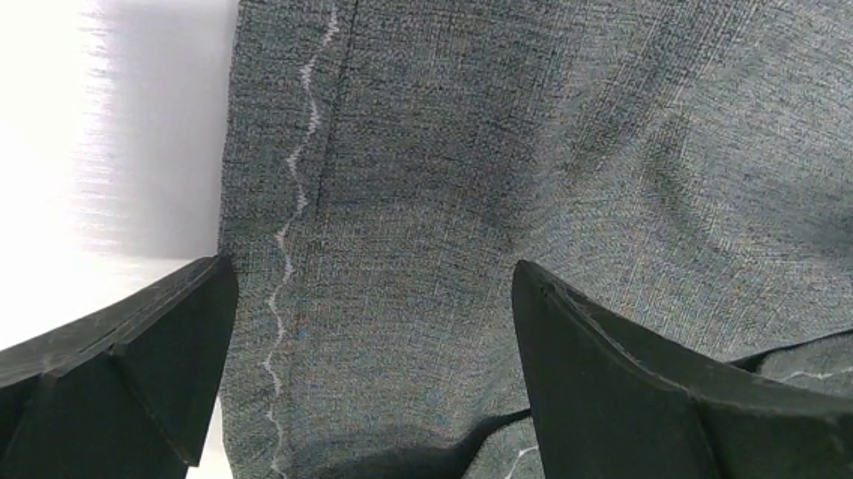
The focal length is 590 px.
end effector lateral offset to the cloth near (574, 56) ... 47mm to the right
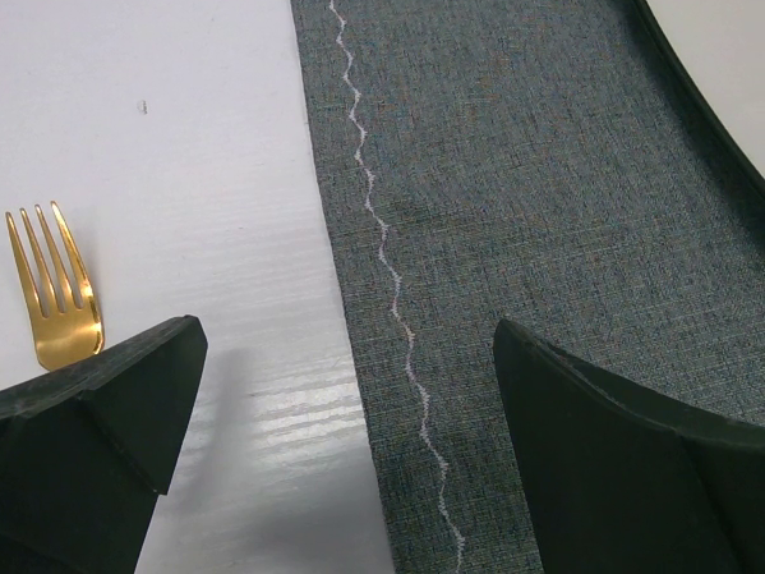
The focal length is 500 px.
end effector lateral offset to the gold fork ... 99mm to the left
